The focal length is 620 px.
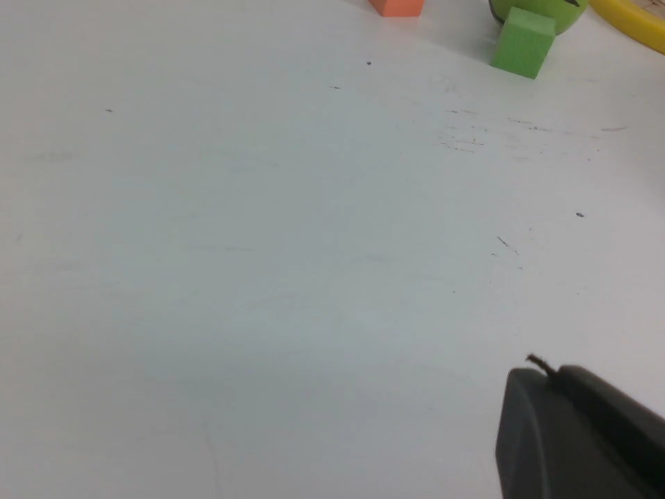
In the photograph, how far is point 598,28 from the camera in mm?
571

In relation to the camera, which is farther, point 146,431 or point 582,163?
point 582,163

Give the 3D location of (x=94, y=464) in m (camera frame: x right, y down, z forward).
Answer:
(-0.077, 0.070, 0.200)

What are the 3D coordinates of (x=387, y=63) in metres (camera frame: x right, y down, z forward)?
(0.038, -0.128, 0.434)

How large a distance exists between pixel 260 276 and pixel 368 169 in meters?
0.104

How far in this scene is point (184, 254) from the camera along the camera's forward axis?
0.274 metres

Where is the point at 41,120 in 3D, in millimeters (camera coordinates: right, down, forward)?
(-150, -66, 318)

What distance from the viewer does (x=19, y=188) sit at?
280 mm

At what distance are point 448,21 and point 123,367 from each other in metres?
0.400

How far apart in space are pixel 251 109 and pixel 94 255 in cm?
14.1

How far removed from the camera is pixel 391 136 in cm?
37.1

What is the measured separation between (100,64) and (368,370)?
0.245 m

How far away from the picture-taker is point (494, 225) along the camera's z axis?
333mm

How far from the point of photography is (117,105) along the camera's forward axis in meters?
0.339

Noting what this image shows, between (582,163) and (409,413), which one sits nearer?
(409,413)

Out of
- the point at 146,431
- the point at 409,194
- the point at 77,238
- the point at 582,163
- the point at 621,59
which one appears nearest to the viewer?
the point at 146,431

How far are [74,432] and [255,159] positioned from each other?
17.1 centimetres

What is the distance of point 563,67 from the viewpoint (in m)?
0.489

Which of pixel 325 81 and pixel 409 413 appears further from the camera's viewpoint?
pixel 325 81

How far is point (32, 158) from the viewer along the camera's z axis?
0.297m

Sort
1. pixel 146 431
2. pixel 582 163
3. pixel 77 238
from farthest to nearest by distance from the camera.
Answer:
pixel 582 163 > pixel 77 238 > pixel 146 431

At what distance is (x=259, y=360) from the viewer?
0.794 ft

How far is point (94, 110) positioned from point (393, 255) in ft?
0.583
